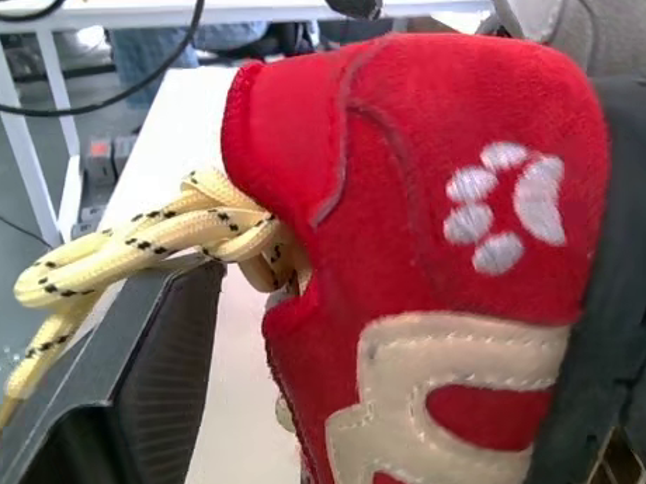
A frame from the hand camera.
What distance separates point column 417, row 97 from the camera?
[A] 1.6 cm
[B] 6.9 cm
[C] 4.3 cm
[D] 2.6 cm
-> B
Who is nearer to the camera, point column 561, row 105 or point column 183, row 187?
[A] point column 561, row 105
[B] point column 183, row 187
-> A
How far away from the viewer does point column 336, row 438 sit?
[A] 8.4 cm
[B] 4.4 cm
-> A
